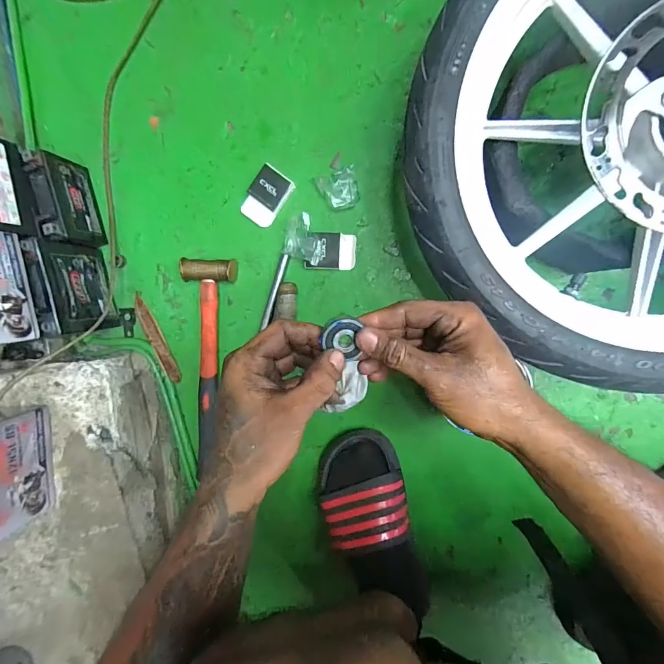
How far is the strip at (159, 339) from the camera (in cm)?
53.3
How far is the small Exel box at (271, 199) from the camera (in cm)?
49.4
